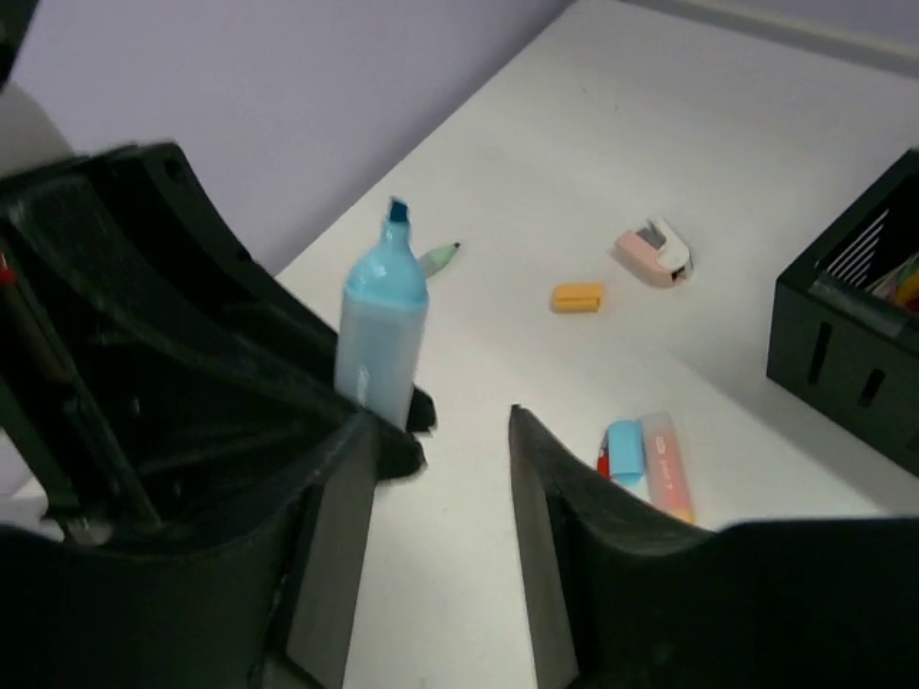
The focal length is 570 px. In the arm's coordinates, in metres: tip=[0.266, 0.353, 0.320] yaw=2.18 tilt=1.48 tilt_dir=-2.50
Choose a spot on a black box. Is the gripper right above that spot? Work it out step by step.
Black box: pixel (843, 345)
Where the gripper would land: (619, 608)
Gap right in the picture ≈ 0.152 m
Gap up in the picture ≈ 0.100 m
Picture right, in the arm's axes = (cos(yaw), sin(yaw)) = (cos(2.18), sin(2.18)) = (-0.572, 0.820)
Picture up, in the arm's axes = (-sin(yaw), cos(yaw)) = (-0.820, -0.572)
Move = gap right * picture right + gap up * picture up = 0.152 * (-0.572, 0.820) + 0.100 * (-0.820, -0.572) = (-0.169, 0.067) m
Target = tip + move = (0.266, 0.353) + (-0.169, 0.067) = (0.097, 0.420) m
Length of the move = sqrt((-0.169)^2 + 0.067^2) = 0.182 m
Lined up (within 0.02 m)? 0.182 >= 0.02, so no
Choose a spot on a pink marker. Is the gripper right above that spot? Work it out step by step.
Pink marker: pixel (668, 487)
Where the gripper would land: (619, 608)
Gap right in the picture ≈ 0.046 m
Gap up in the picture ≈ 0.071 m
Picture right, in the arm's axes = (cos(yaw), sin(yaw)) = (cos(2.18), sin(2.18)) = (-0.572, 0.820)
Picture up, in the arm's axes = (-sin(yaw), cos(yaw)) = (-0.820, -0.572)
Move = gap right * picture right + gap up * picture up = 0.046 * (-0.572, 0.820) + 0.071 * (-0.820, -0.572) = (-0.085, -0.003) m
Target = tip + move = (0.266, 0.353) + (-0.085, -0.003) = (0.181, 0.350) m
Length of the move = sqrt((-0.085)^2 + (-0.003)^2) = 0.085 m
Lined up (within 0.02 m)? 0.085 >= 0.02, so no
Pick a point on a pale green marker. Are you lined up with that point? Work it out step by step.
Pale green marker: pixel (438, 257)
Where the gripper would land: (619, 608)
Gap right in the picture ≈ -0.124 m
Gap up in the picture ≈ 0.333 m
Picture right, in the arm's axes = (cos(yaw), sin(yaw)) = (cos(2.18), sin(2.18)) = (-0.572, 0.820)
Picture up, in the arm's axes = (-sin(yaw), cos(yaw)) = (-0.820, -0.572)
Move = gap right * picture right + gap up * picture up = -0.124 * (-0.572, 0.820) + 0.333 * (-0.820, -0.572) = (-0.202, -0.292) m
Target = tip + move = (0.266, 0.353) + (-0.202, -0.292) = (0.064, 0.061) m
Length of the move = sqrt((-0.202)^2 + (-0.292)^2) = 0.355 m
Lined up (within 0.02 m)? 0.355 >= 0.02, so no
